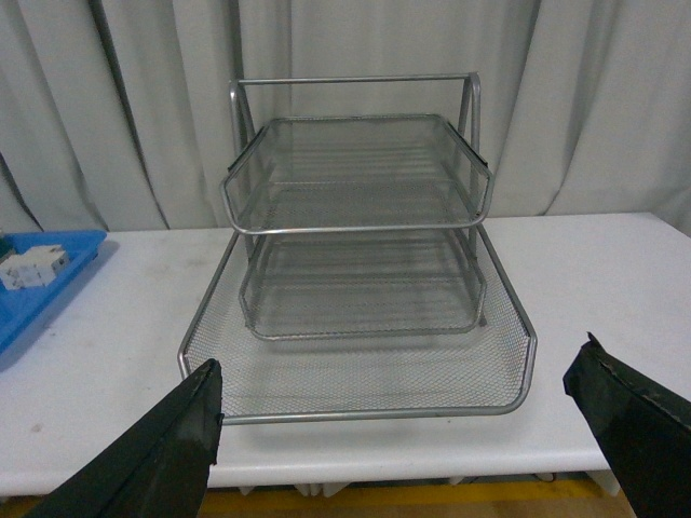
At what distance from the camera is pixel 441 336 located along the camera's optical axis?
0.52m

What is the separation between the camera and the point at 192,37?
0.58 meters

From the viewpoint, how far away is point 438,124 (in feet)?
2.27

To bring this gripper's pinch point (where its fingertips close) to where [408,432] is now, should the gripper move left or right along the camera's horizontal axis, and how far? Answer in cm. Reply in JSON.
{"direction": "right", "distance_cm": 5.0}

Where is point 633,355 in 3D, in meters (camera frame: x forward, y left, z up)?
(0.478, -0.322, -0.103)

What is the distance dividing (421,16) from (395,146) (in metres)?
0.19

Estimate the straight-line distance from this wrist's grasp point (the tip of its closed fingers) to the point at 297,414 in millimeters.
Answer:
215

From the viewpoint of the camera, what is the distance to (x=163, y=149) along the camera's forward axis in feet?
2.20

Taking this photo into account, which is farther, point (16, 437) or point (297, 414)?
point (16, 437)

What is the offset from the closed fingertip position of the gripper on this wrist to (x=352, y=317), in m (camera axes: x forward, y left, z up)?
(0.444, 0.000, -0.045)

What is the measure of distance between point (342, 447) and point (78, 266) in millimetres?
489

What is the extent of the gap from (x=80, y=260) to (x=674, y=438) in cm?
72.4

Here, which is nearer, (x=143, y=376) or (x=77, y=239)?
(x=143, y=376)

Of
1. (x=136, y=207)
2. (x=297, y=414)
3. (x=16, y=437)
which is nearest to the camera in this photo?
(x=297, y=414)

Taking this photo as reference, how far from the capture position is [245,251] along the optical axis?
49.3cm

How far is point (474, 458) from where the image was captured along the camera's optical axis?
0.37 m

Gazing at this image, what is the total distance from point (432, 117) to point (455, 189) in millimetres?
175

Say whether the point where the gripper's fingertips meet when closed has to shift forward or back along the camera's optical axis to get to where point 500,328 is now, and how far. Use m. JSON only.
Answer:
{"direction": "forward", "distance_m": 0.252}

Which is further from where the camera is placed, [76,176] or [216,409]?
[76,176]

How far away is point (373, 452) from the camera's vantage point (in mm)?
381

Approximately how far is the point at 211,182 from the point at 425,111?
0.36 metres

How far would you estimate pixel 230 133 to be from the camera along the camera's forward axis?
65.3cm

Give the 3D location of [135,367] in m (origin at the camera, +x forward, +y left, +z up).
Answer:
(0.483, 0.238, -0.117)

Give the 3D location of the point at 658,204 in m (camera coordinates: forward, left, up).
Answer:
(0.745, -0.546, 0.105)

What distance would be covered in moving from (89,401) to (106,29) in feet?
1.64

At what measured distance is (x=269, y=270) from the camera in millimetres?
637

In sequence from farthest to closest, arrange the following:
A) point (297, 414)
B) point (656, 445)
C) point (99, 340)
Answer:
point (99, 340) → point (297, 414) → point (656, 445)
